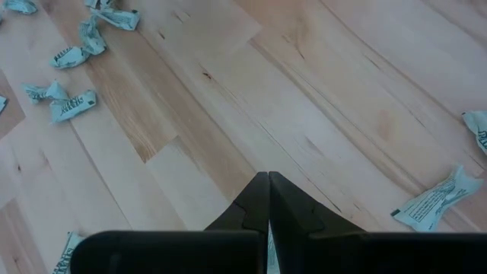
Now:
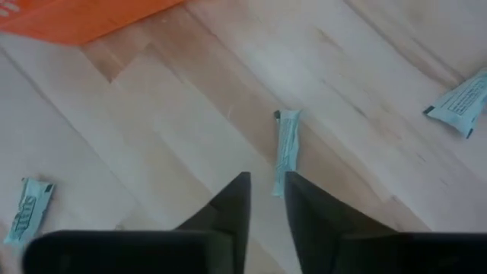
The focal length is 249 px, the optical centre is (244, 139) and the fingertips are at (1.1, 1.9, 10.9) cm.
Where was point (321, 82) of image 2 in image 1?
[306, 180]
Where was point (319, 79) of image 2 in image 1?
[305, 177]
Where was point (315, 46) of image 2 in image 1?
[302, 150]
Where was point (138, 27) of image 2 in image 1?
[170, 122]
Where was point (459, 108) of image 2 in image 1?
[418, 216]
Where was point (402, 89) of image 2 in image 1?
[373, 192]
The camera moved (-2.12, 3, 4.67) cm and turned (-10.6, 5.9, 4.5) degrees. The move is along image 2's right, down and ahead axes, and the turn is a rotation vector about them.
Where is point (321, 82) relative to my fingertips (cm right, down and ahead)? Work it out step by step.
In image 1: (306, 180)
Lens distortion: small
With the camera's turn undone = (306, 180) rotated by (10.6, -5.9, -4.5) degrees = (280, 129)
Parallax in y = 129 − 82 = 47 px
Pixels from centre = 129 − 139 = -10 px
Depth = (focal length × move down − pixels from centre × move ahead) / parallax = (249 × 3 − (-10) × 4.67) / 47 = (747 − (-46.7)) / 47 = 793.7 / 47 = 16.9 cm
Right of the camera = (x − centre x) × depth / focal length = (321 − 244) × 16.9 / 249 = 5.2 cm
Down from the camera = (y − centre y) × depth / focal length = (82 − 139) × 16.9 / 249 = -3.9 cm
From the fingertips = (right, down, depth) − fingertips = (5.2, -3.9, 16.9) − (1.1, 1.9, 10.9) = (4.1, -5.8, 6.0) cm
Would the fingertips close on that exact spot? no
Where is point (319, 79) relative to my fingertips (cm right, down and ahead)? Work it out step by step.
In image 1: (305, 177)
Lens distortion: small
With the camera's turn undone = (305, 177) rotated by (10.6, -5.9, -4.5) degrees = (279, 127)
Parallax in y = 127 − 79 = 48 px
Pixels from centre = 127 − 139 = -12 px
Depth = (focal length × move down − pixels from centre × move ahead) / parallax = (249 × 3 − (-12) × 4.67) / 48 = (747 − (-56.04)) / 48 = 803.04 / 48 = 16.7 cm
Right of the camera = (x − centre x) × depth / focal length = (319 − 244) × 16.7 / 249 = 5.0 cm
Down from the camera = (y − centre y) × depth / focal length = (79 − 139) × 16.7 / 249 = -4.0 cm
From the fingertips = (right, down, depth) − fingertips = (5.0, -4.0, 16.7) − (1.1, 1.9, 10.9) = (3.9, -5.9, 5.8) cm
Would the fingertips close on that exact spot? no
